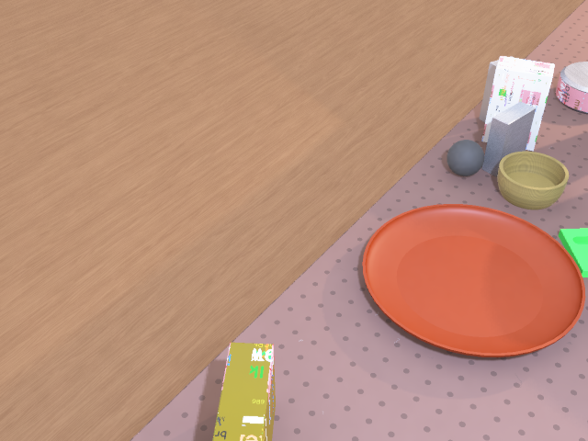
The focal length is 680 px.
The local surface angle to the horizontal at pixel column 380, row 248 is 25 degrees.
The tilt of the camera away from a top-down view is 51 degrees.
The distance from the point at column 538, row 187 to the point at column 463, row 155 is 8.5 cm.
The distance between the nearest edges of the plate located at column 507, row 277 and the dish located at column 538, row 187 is 3.3 cm.
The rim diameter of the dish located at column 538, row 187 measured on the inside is 6.3 cm.
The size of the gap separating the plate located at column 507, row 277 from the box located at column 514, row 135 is 8.1 cm.
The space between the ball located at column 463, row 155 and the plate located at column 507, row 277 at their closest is 6.0 cm.
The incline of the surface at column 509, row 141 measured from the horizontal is 89 degrees.
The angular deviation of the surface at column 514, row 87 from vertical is 0 degrees.
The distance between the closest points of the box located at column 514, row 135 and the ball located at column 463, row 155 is 0.3 cm.
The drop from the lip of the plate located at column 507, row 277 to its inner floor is 1.5 cm.
